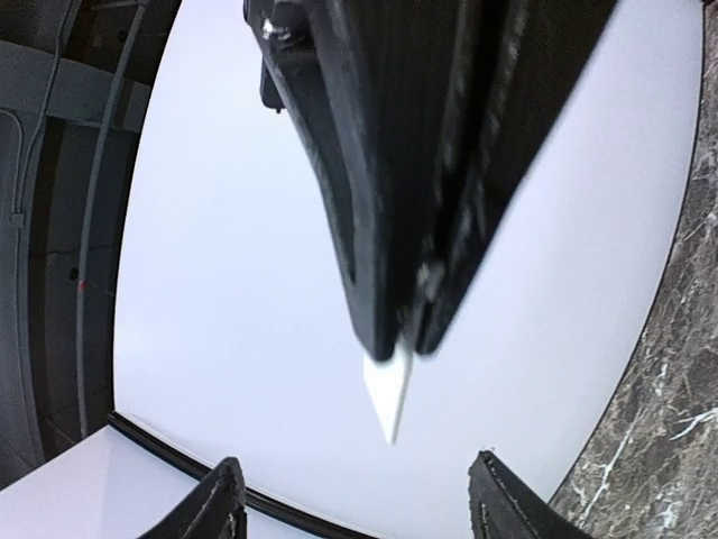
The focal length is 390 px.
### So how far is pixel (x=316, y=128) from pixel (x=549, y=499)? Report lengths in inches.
My estimate is 29.9 in.

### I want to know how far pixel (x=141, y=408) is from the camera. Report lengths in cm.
76.0 cm from the camera.

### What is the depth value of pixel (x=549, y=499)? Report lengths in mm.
I'd estimate 556 mm.

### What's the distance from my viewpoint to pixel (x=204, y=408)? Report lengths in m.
It's 0.710 m away.

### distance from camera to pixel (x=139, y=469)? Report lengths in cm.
Pixel (x=139, y=469) sits about 67.6 cm away.

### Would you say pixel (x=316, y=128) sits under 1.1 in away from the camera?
No

